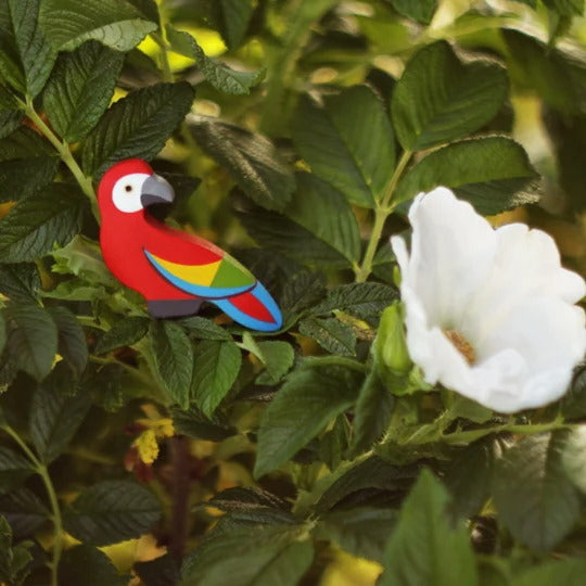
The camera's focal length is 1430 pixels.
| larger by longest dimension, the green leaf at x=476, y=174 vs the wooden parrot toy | the wooden parrot toy |
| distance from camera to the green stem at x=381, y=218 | 51 cm |
